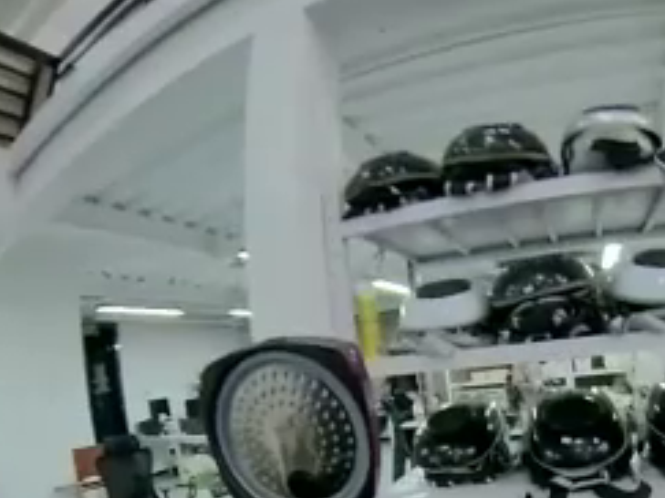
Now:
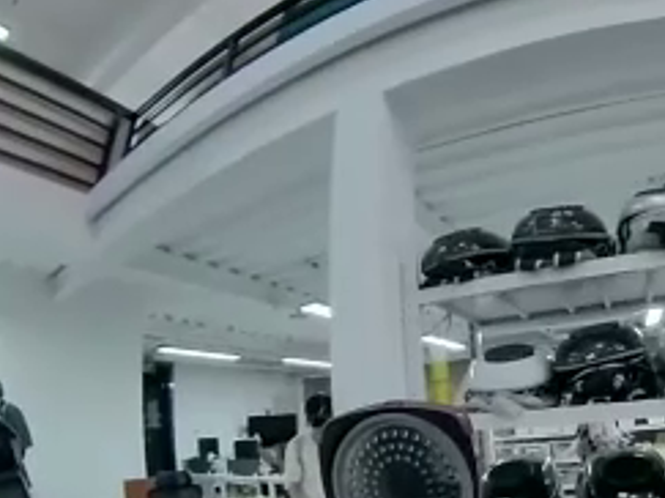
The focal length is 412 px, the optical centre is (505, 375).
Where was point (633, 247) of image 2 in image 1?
[576, 169]
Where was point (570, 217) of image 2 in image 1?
[506, 135]
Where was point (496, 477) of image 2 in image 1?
[436, 424]
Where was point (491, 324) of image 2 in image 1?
[429, 261]
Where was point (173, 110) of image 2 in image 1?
[92, 50]
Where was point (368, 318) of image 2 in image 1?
[287, 255]
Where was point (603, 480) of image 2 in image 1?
[546, 424]
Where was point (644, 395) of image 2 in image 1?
[587, 331]
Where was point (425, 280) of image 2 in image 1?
[348, 210]
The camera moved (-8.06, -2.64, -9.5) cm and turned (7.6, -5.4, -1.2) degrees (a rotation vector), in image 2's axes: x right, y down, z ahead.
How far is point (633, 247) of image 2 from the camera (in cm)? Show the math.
In image 1: (576, 169)
Lens distortion: too large to triangulate
Depth ≈ 120.6 cm
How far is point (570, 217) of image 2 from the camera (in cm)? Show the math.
In image 1: (506, 135)
Lens distortion: too large to triangulate
Depth ≈ 120.1 cm
